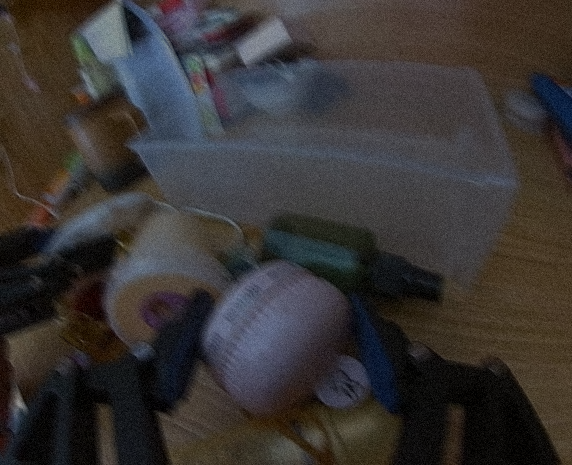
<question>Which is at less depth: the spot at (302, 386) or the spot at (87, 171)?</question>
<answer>the spot at (302, 386)</answer>
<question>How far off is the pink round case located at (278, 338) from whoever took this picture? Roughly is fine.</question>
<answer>about 8 cm</answer>
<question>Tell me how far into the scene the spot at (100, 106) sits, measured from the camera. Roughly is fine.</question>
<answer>about 23 cm</answer>
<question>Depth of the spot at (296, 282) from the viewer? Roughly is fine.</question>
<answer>about 10 cm</answer>
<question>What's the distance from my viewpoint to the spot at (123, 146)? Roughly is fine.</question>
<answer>about 27 cm</answer>
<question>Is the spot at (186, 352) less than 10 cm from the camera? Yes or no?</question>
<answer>yes</answer>
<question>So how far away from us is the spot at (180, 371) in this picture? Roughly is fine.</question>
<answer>about 7 cm</answer>
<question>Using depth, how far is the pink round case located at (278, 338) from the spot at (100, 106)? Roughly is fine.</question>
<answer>about 29 cm</answer>
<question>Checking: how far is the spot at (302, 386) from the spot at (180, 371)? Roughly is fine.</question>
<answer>about 4 cm</answer>
